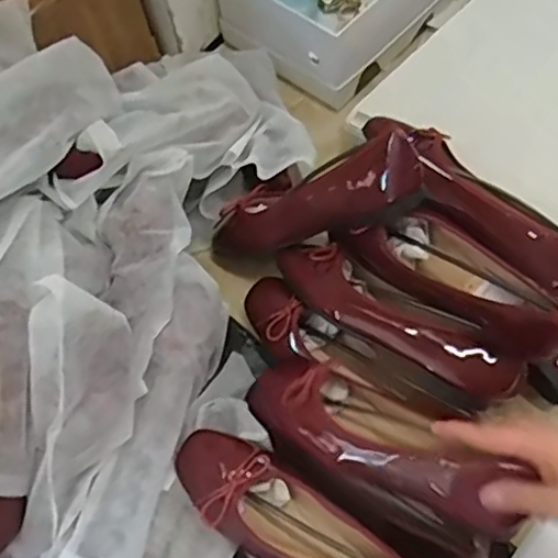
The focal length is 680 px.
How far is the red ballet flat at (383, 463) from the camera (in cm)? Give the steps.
Edges: (249, 390), (519, 525)
Actual size: about 25.5 cm
Size in the image = sqrt((519 - 249)^2 + (525 - 390)^2) = 302 px
Depth = focal length * actual size / size in the image = 680 * 25.5 / 302 = 57.4 cm
